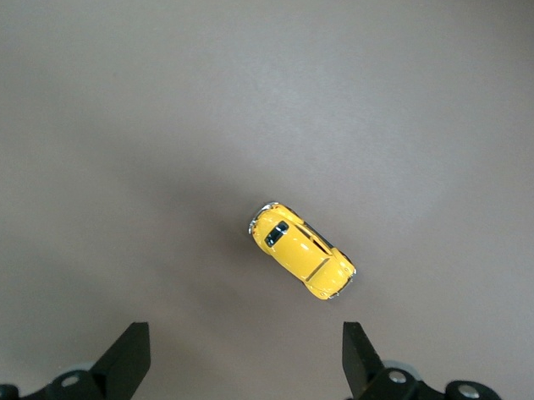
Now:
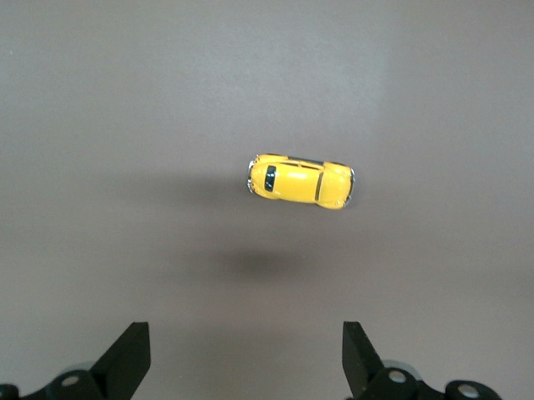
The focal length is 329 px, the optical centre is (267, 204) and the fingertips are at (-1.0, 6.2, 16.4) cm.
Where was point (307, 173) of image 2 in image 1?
[313, 250]
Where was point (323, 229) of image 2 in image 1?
[293, 307]
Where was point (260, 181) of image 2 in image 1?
[264, 229]
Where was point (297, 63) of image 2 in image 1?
[365, 142]
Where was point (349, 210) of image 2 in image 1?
[329, 305]
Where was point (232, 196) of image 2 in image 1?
[229, 226]
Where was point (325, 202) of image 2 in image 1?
[312, 286]
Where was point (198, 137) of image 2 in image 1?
[232, 149]
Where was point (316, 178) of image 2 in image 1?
[320, 261]
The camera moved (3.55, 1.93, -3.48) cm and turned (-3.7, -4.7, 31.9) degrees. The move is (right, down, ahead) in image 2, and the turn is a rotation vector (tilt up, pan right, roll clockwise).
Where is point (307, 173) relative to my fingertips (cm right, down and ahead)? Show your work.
Same point in image 1: (313, 250)
Lens distortion: small
With the camera's turn undone = (313, 250) rotated by (3.7, 4.7, -31.9) degrees = (351, 191)
Disparity in x = 351 - 307 = 44 px
Pixels from centre = 351 - 267 = 84 px
Depth = (focal length * move right - pixels from centre * move ahead) / disparity = (329 * 3.55 - 84 * (-3.48)) / 44 = (1167.95 - (-292.32)) / 44 = 1460.27 / 44 = 33.2 cm
Right of the camera = (x - centre x) * depth / focal length = (307 - 267) * 33.2 / 329 = 4.0 cm
Down from the camera = (y - centre y) * depth / focal length = (173 - 204) * 33.2 / 329 = -3.1 cm
From the fingertips = (right, down, depth) - fingertips = (4.0, -3.1, 33.2) - (-1.0, 6.2, 16.4) = (5.0, -9.3, 16.8) cm
Between the fingers? no
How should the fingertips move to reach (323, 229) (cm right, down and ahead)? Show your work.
Same point in image 1: (293, 307)
Lens distortion: small
With the camera's turn undone = (293, 307) rotated by (3.7, 4.7, -31.9) degrees = (363, 250)
Disparity in x = 363 - 323 = 40 px
Pixels from centre = 363 - 267 = 96 px
Depth = (focal length * move right - pixels from centre * move ahead) / disparity = (329 * 3.55 - 96 * (-3.48)) / 40 = (1167.95 - (-334.08)) / 40 = 1502.03 / 40 = 37.6 cm
Right of the camera = (x - centre x) * depth / focal length = (323 - 267) * 37.6 / 329 = 6.4 cm
Down from the camera = (y - centre y) * depth / focal length = (229 - 204) * 37.6 / 329 = 2.9 cm
From the fingertips = (right, down, depth) - fingertips = (6.4, 2.9, 37.6) - (-1.0, 6.2, 16.4) = (7.4, -3.3, 21.2) cm
Between the fingers? no
